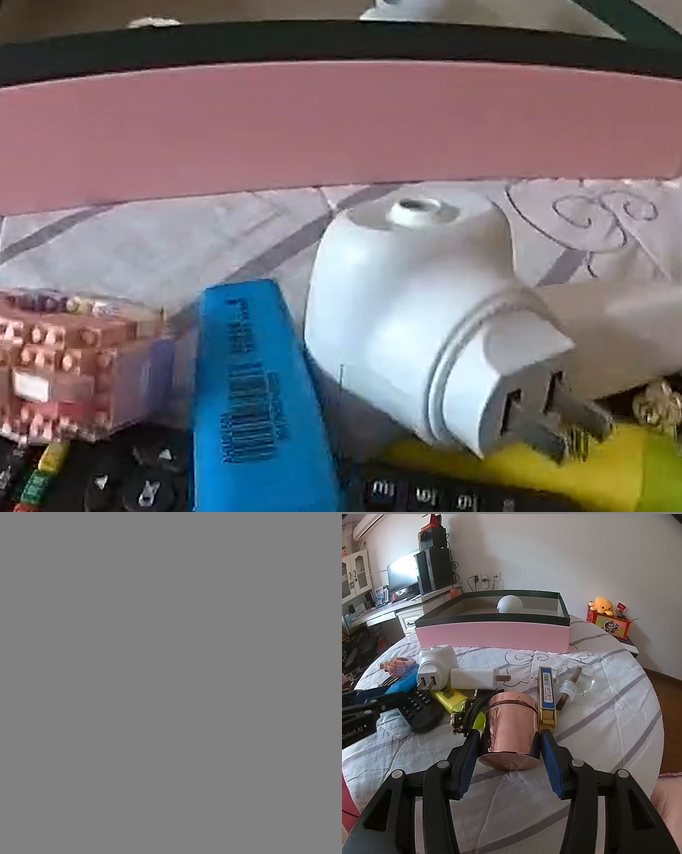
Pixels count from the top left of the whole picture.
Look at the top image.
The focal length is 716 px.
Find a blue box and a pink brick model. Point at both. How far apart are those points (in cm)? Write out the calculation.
Blue box: at (270, 491), depth ≈ 11.9 cm
Pink brick model: at (38, 364), depth ≈ 12.8 cm
Difference across the image ≈ 4.8 cm
Depth difference = 12.8 - 11.9 = 0.9 cm
Straight-line distance = √(difference across the image² + depth difference²) = √(4.8² + 0.9²) = 4.9 cm
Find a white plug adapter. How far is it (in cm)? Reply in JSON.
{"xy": [443, 318], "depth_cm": 12.9}
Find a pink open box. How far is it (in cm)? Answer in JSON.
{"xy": [328, 144], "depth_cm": 22.6}
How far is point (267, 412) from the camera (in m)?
0.14
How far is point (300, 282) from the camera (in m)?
0.20
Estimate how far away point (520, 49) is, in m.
0.21
